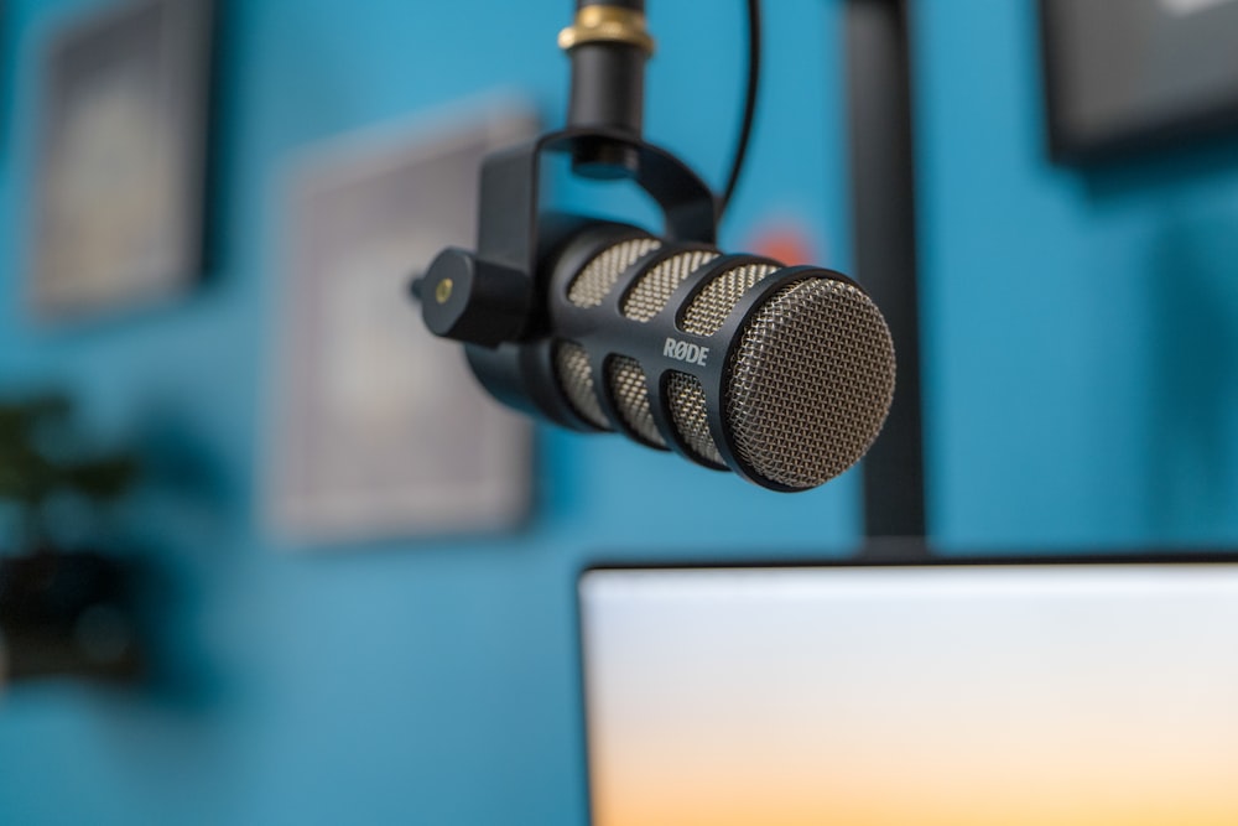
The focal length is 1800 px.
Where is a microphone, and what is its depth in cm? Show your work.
Position in the image: (691, 351)
Endpoints: (420, 287), (891, 399)
Size in the image = √((891 − 420)² + (399 − 287)²) = 484 px
Real size ≈ 14.9 cm
Distance = focal length × real size / size in the image = 1800 × 14.9 / 484 = 55.4 cm
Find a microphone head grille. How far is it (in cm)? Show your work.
Position in the image: (809, 382)
Endpoints: (779, 483), (841, 282)
Size in the image = √((841 − 779)² + (483 − 282)²) = 210 px
Real size ≈ 6.3 cm
Distance = focal length × real size / size in the image = 1800 × 6.3 / 210 = 54.0 cm
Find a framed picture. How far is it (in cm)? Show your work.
Position in the image: (375, 343)
Endpoints: (383, 536), (394, 128)
Size in the image = √((394 − 383)² + (536 − 128)²) = 408 px
Real size ≈ 31.9 cm
Distance = focal length × real size / size in the image = 1800 × 31.9 / 408 = 140.7 cm
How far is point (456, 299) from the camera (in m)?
0.60
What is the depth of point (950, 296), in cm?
101.6
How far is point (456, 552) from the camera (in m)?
1.33
